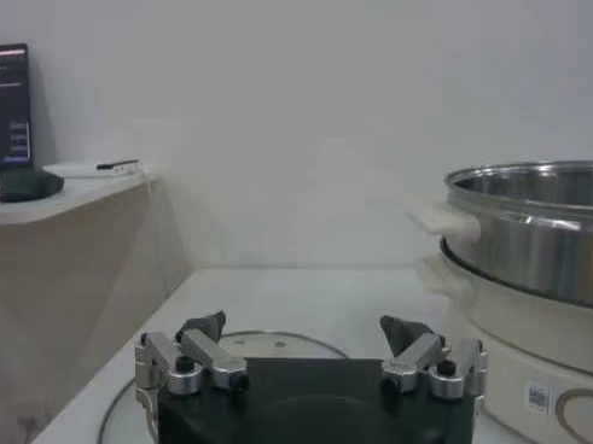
Operator: Along the viewing direction, how far away is the spot at (467, 92)?
A. 126 centimetres
B. 70 centimetres
C. 416 centimetres
D. 229 centimetres
Robot: B
Operator: What's the distance between the spot at (331, 98) and the spot at (379, 63)?
A. 15 centimetres
B. 10 centimetres
C. 7 centimetres
D. 22 centimetres
Robot: B
Operator: what is distance between the spot at (123, 327) and the cover at (265, 348)
A. 12 centimetres
B. 51 centimetres
C. 6 centimetres
D. 25 centimetres
Robot: B
Operator: Not the pixel distance, the real one: how far is the spot at (405, 171) from the spot at (467, 92)?
A. 17 centimetres
B. 42 centimetres
C. 27 centimetres
D. 67 centimetres
Robot: A
